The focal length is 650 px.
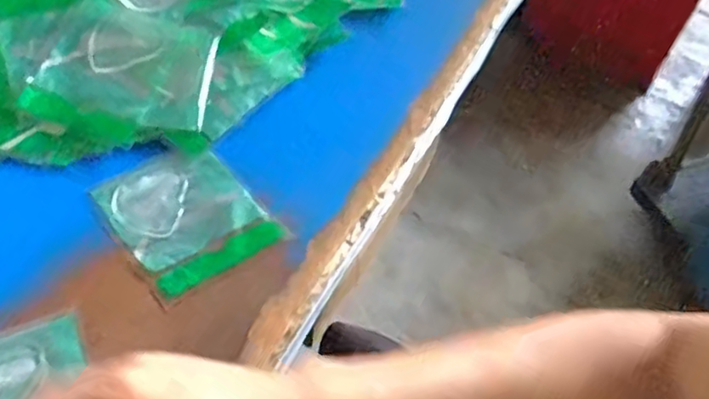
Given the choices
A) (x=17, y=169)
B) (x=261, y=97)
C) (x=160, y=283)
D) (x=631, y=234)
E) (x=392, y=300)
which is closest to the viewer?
(x=160, y=283)

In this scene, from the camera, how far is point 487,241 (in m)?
1.46

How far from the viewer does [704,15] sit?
76.83 inches

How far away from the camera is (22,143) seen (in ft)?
1.76

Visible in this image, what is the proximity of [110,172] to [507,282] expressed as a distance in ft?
3.44

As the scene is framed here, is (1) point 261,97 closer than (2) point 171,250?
No

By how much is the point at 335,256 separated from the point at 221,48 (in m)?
0.23

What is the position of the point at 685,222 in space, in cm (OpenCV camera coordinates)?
(72.0, 5.1, 142.3)

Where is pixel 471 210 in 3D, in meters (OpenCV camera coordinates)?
(0.266, 0.026, 1.490)

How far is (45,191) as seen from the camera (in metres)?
0.53

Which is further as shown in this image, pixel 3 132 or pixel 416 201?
pixel 416 201

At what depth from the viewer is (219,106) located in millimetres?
578

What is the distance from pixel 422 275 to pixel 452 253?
0.09m

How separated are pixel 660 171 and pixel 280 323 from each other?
1143 mm

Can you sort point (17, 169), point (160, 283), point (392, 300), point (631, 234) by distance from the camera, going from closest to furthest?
point (160, 283), point (17, 169), point (392, 300), point (631, 234)

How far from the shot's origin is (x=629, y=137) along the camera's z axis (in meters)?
1.71

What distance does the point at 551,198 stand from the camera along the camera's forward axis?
150.2 cm

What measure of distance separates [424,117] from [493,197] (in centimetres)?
90.9

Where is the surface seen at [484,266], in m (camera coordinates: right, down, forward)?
(0.281, 0.146, 1.417)

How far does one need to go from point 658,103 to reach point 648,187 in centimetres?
54.7

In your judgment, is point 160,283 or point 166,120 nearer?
point 160,283

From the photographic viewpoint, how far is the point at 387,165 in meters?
0.58

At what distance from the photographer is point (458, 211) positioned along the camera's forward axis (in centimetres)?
148.2
